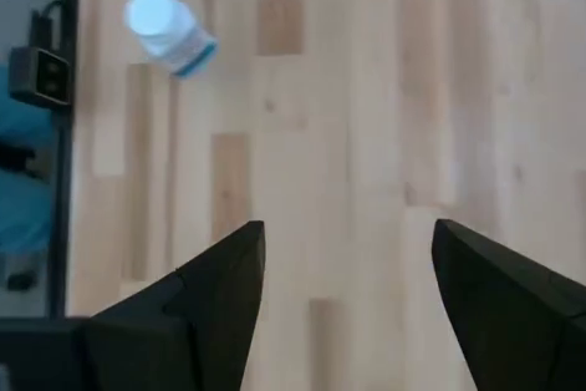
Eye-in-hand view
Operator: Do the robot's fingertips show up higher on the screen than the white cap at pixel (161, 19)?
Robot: Nope.
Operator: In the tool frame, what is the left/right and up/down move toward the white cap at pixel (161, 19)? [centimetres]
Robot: It's 12.9 centimetres left and 5.7 centimetres up in the gripper's frame.
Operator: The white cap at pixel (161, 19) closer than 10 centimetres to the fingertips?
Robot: Nope.
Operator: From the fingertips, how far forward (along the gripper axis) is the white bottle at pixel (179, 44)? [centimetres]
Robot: 25.4 centimetres in the pointing direction.
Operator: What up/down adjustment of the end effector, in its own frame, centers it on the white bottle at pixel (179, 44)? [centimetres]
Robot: Go 3.7 centimetres up.
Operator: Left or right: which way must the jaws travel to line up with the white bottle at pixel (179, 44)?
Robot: The white bottle at pixel (179, 44)? left.
